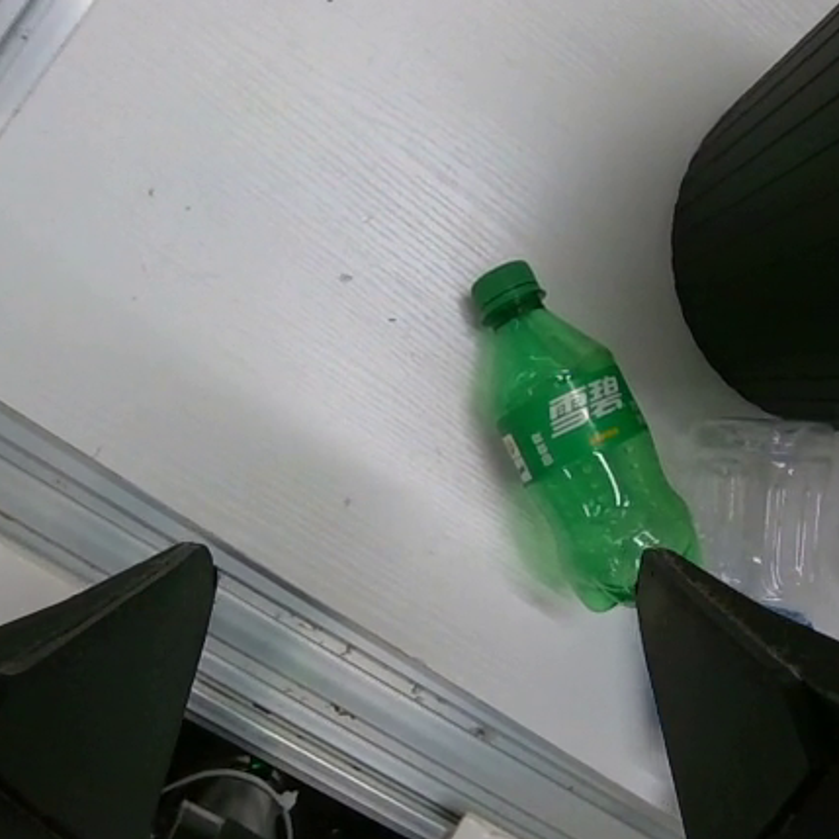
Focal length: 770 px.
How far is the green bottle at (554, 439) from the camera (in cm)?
32.6
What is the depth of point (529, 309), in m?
0.344
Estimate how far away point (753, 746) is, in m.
0.092
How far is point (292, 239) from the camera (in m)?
0.348
